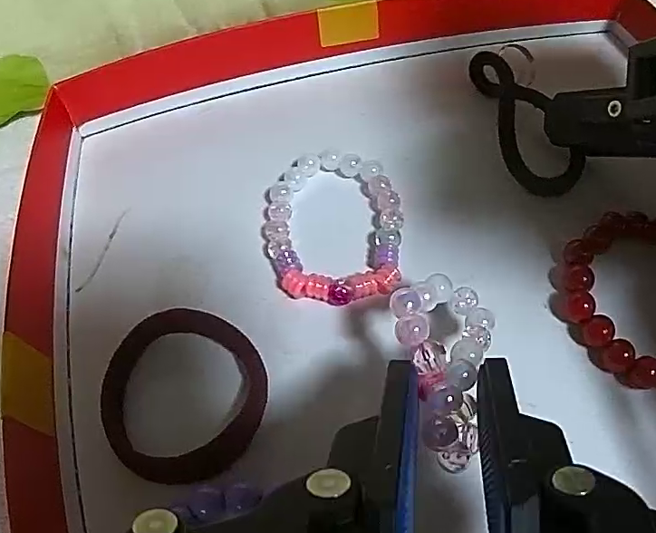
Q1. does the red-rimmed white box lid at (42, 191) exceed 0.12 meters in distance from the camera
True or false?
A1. true

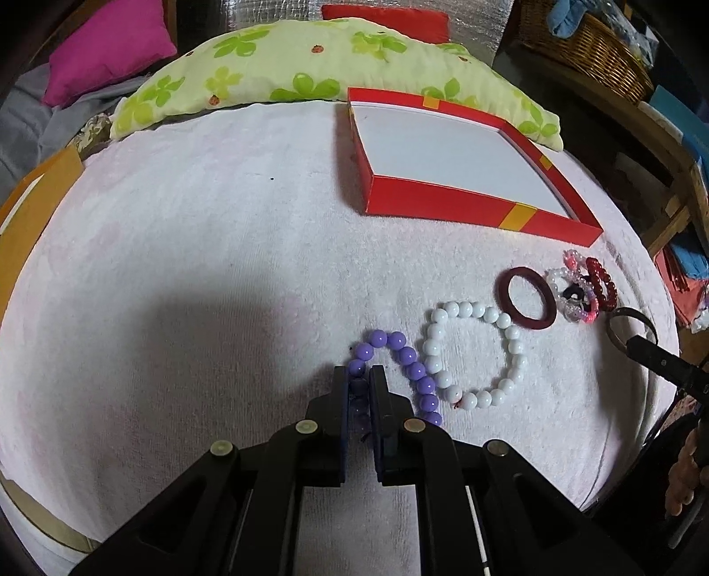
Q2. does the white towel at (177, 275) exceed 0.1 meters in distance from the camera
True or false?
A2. true

